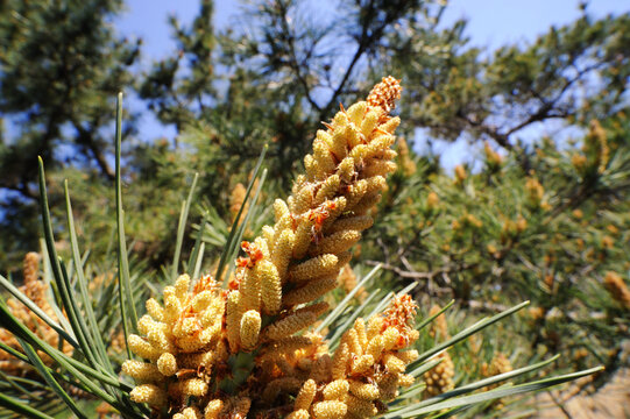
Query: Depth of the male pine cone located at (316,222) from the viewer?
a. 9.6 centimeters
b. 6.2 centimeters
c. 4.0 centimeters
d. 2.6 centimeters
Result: a.
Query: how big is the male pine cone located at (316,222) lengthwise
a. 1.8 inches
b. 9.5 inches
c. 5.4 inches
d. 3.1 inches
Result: d.
